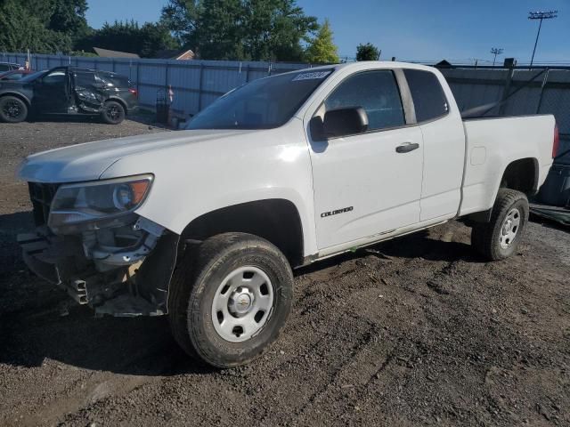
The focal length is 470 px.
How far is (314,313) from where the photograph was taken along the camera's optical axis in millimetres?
3785

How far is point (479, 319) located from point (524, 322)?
0.37 metres

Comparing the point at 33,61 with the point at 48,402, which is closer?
the point at 48,402

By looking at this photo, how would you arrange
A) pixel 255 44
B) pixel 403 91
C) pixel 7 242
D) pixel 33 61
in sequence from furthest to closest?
pixel 255 44, pixel 33 61, pixel 7 242, pixel 403 91

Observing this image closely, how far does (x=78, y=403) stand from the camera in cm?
265

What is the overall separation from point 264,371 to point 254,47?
6302cm

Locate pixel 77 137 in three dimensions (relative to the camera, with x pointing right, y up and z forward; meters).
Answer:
(-5.80, 2.12, 13.15)

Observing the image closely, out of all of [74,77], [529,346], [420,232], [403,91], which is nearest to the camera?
[529,346]

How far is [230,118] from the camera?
12.8ft

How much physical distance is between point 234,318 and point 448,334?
1.65 m

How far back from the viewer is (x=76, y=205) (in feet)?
8.59

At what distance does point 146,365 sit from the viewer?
119 inches

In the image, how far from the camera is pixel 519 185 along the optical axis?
18.1ft

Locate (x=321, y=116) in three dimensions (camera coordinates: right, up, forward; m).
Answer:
(0.27, 0.70, 3.44)

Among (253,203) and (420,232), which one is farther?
(420,232)

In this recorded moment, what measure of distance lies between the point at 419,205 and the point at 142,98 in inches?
1006

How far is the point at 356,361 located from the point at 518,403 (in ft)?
3.20

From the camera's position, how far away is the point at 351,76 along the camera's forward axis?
148 inches

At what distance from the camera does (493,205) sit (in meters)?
4.90

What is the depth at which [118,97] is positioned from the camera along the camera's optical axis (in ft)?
55.3

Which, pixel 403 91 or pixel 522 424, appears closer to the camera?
pixel 522 424

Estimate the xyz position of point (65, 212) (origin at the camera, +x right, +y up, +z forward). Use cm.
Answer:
(-121, 1, 260)

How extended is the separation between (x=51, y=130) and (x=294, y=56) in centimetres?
4919
